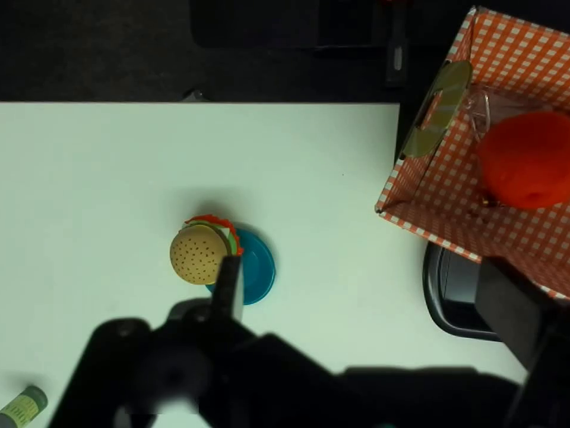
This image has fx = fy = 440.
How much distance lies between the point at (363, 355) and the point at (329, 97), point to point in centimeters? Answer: 91.3
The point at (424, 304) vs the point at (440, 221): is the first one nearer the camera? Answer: No.
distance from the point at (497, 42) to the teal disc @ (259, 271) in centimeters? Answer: 33.7
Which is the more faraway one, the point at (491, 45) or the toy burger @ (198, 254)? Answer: toy burger @ (198, 254)
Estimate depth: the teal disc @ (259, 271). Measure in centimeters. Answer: 52.7
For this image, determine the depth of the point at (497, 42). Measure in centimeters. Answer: 36.2
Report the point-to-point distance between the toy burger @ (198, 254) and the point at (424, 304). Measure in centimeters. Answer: 26.0
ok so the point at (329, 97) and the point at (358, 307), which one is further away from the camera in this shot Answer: point at (329, 97)
